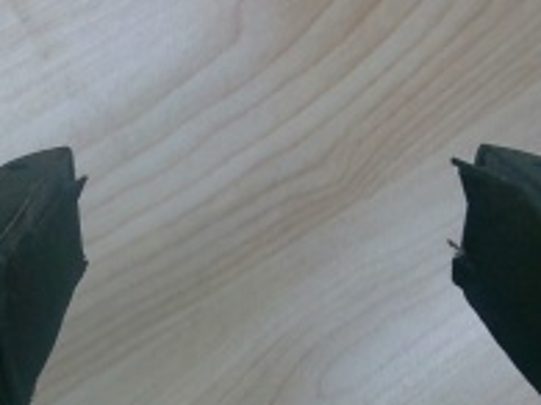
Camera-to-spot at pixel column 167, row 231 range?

203 millimetres.

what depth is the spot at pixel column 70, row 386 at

190 millimetres.

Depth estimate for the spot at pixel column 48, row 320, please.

88 millimetres.

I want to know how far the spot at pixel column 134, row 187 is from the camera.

204 millimetres.

